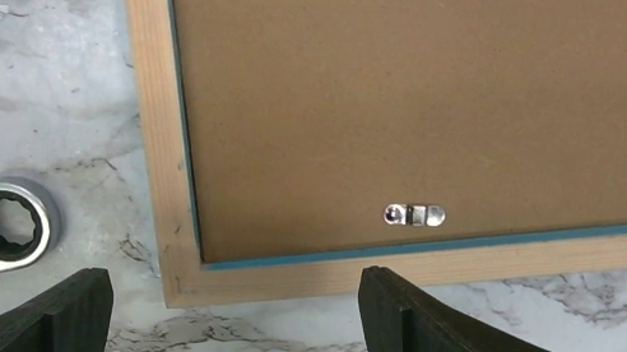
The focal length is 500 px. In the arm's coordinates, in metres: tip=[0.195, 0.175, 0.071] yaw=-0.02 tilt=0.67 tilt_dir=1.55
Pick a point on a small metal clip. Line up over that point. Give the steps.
Small metal clip: pixel (428, 216)
Going straight down, the gripper lands at: (240, 240)
Error right in the picture ≈ 0.075 m
Error up in the picture ≈ 0.008 m
Picture right, in the arm's axes = (cos(yaw), sin(yaw)) = (cos(-0.02), sin(-0.02)) = (1.000, -0.020)
Picture up, in the arm's axes = (-sin(yaw), cos(yaw)) = (0.020, 1.000)
Move = error right × picture right + error up × picture up = 0.075 × (1.000, -0.020) + 0.008 × (0.020, 1.000) = (0.075, 0.007) m
Goal = tip + move = (0.195, 0.175) + (0.075, 0.007) = (0.270, 0.182) m
Length of the move = √(0.075² + 0.007²) = 0.075 m
Already lined up (within 0.02 m)? 0.075 ≥ 0.02, so no
